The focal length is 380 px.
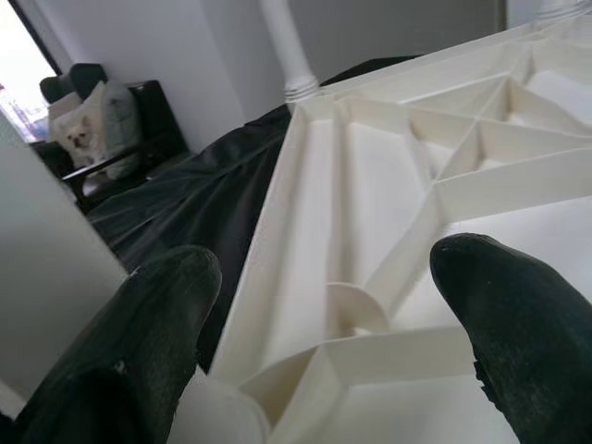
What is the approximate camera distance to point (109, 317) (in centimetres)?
6.5

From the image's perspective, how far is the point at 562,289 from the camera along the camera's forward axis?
6.6cm

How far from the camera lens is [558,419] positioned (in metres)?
0.06

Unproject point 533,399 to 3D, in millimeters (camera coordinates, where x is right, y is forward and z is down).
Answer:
(42, 65, 32)

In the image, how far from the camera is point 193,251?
91 millimetres

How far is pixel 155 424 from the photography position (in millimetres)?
66

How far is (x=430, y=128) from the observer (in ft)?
1.06

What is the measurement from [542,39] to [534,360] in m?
0.50

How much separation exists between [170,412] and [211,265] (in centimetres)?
3.5

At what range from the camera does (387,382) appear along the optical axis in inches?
5.63

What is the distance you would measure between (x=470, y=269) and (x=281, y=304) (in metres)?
0.12

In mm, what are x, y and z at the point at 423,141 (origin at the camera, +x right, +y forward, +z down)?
(111, 326, -68)

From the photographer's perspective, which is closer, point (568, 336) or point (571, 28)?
point (568, 336)

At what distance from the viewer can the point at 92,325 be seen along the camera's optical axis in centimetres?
6.5

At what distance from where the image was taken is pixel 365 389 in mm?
144

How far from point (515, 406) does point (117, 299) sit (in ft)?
0.26

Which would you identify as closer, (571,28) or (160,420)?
(160,420)

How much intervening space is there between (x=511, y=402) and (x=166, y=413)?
66 millimetres

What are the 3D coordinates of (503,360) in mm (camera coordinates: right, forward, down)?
(41, 73, 28)
